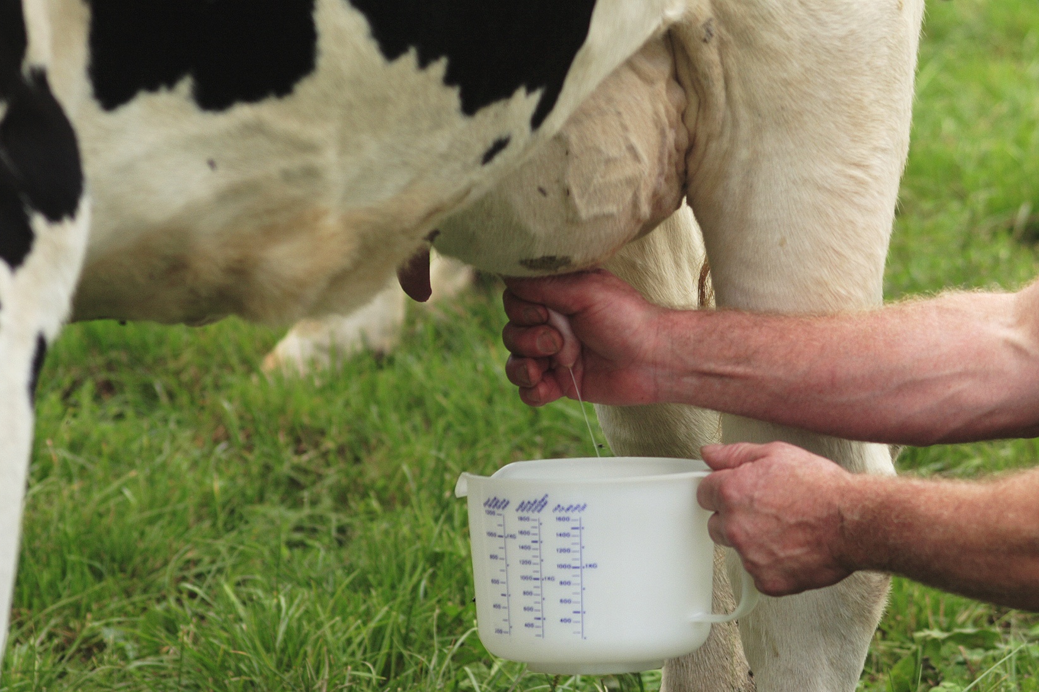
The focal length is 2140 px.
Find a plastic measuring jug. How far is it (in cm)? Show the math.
Location: (593, 563)
Edges: (472, 546), (757, 591)
Span in pixels = √((757 − 472)² + (591 − 546)²) = 289 px
Physical span ≈ 20.0 cm
Depth = focal length × physical span / span in pixels = 2140 × 20.0 / 289 = 148.1 cm
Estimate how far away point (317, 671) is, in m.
1.899
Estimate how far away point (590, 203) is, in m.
1.614
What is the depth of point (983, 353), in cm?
158.7
